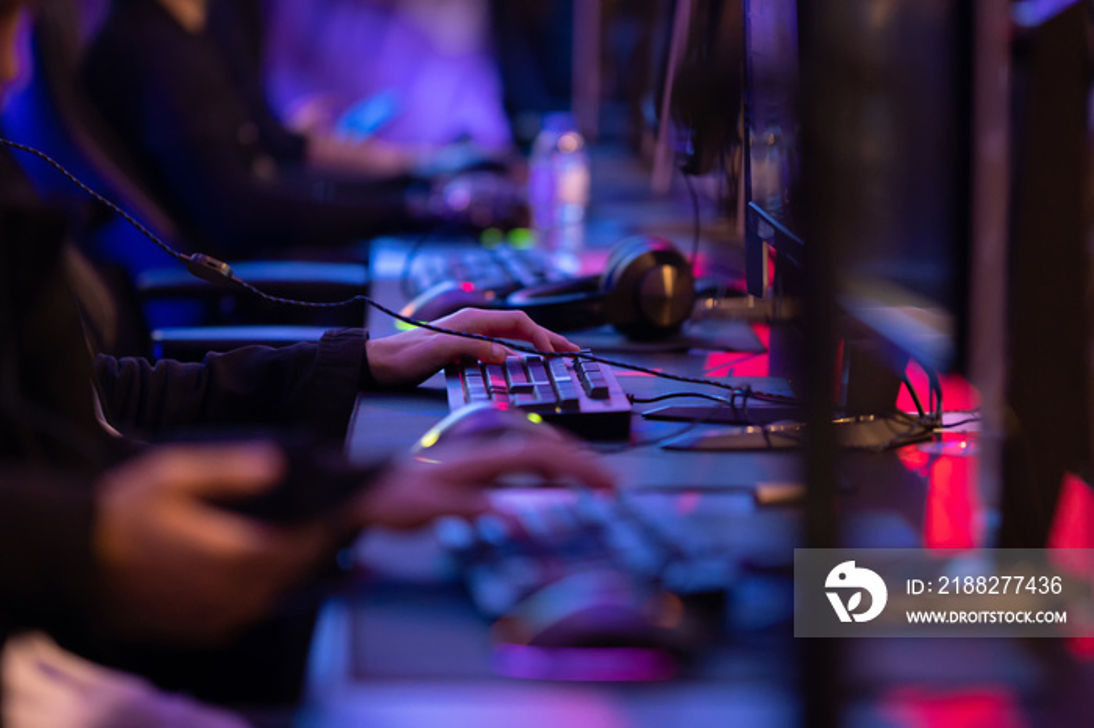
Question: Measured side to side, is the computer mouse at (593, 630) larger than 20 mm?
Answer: Yes.

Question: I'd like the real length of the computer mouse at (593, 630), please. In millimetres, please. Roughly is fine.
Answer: 105

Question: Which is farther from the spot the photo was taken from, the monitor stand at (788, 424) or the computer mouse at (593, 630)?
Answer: monitor stand

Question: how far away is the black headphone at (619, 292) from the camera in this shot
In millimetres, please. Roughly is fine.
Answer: 1580

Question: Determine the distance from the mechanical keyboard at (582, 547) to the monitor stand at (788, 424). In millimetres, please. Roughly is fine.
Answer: 320

